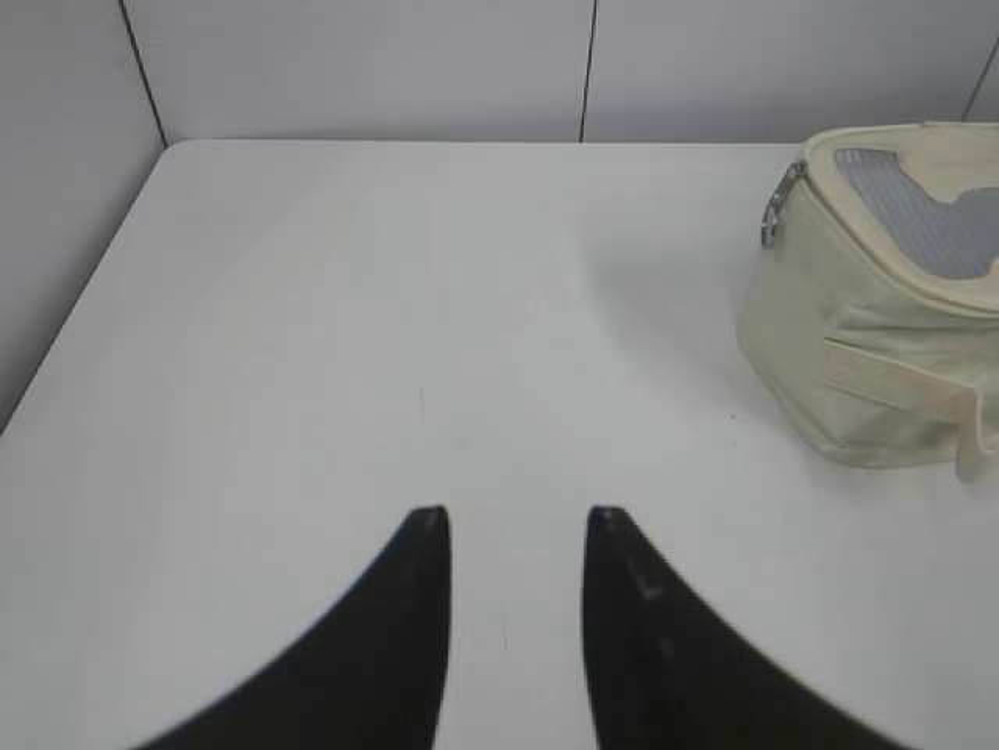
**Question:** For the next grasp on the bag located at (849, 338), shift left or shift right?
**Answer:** Right.

